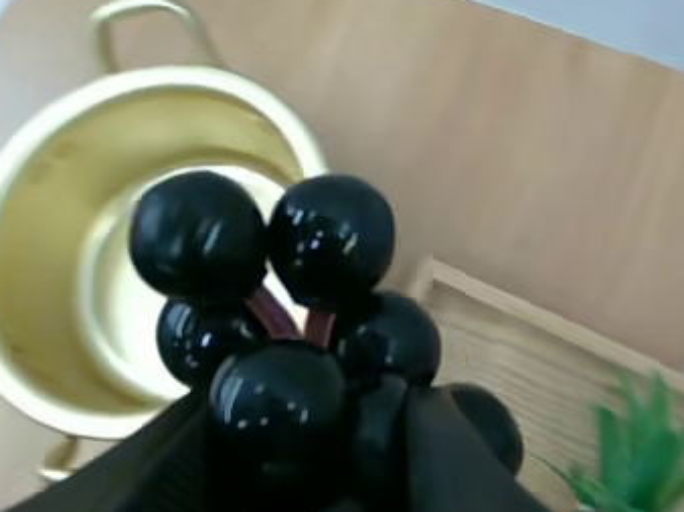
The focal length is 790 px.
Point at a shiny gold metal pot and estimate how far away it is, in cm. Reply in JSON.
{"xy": [57, 312], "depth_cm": 37.5}
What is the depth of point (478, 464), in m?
0.09
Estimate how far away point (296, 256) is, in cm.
12.0
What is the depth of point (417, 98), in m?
0.42
